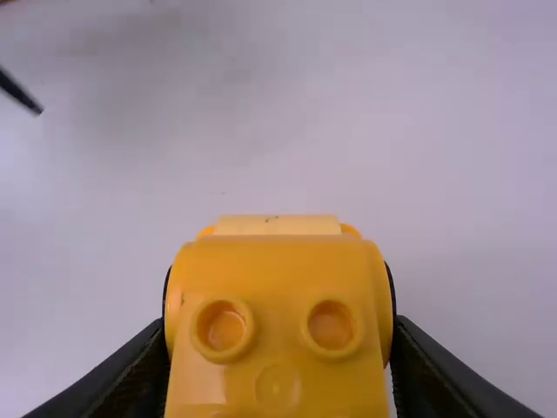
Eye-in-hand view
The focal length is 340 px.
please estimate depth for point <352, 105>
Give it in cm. I'd estimate 22.6 cm.
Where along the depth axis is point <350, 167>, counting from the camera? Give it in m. Close to 0.207 m.
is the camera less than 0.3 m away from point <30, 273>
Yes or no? yes
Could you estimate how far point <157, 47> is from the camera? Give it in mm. Approximately 283 mm.
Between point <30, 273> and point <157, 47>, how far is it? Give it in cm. It comes to 19.8 cm.
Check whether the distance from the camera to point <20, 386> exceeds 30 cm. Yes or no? no
